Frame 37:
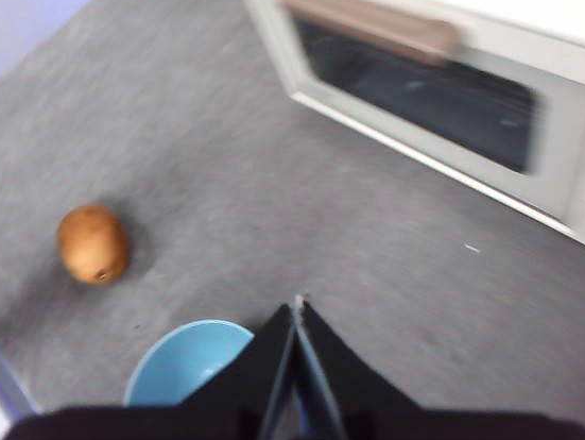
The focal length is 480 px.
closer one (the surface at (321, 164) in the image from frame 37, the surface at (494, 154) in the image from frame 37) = surface at (494, 154) in the image from frame 37
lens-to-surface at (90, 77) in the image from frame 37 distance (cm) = 68.4
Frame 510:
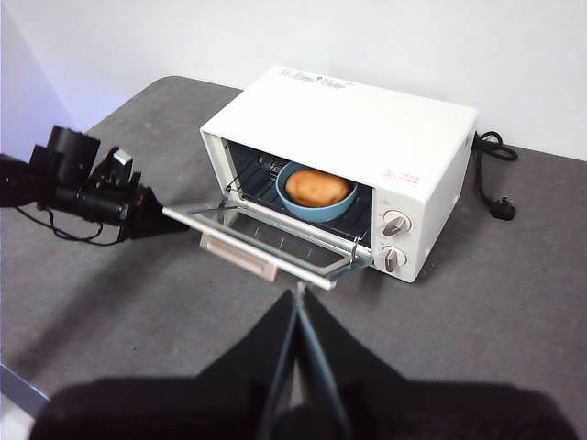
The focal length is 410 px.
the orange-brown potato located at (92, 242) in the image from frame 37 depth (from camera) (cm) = 44.9
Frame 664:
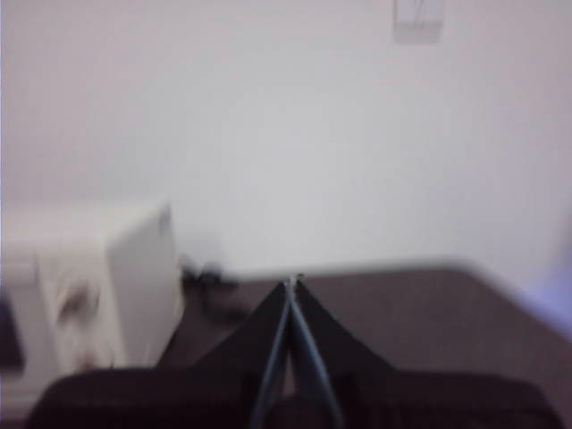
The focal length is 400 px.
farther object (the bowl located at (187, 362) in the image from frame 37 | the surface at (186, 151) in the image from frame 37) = surface at (186, 151) in the image from frame 37
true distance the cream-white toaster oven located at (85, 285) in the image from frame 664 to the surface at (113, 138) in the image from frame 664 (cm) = 43.4
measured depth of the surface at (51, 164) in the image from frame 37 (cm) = 61.0
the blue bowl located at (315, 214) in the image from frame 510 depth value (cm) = 60.7
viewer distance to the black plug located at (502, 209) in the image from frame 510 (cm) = 71.1
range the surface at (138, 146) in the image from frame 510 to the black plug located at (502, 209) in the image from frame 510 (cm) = 77.6
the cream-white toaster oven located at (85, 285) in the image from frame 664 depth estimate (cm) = 36.1
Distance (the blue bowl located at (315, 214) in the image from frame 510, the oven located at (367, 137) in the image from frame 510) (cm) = 13.3
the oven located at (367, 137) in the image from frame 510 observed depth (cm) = 57.2
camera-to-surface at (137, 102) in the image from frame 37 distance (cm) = 62.6
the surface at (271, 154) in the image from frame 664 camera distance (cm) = 75.8
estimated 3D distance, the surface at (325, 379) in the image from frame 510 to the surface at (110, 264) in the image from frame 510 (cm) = 72.9
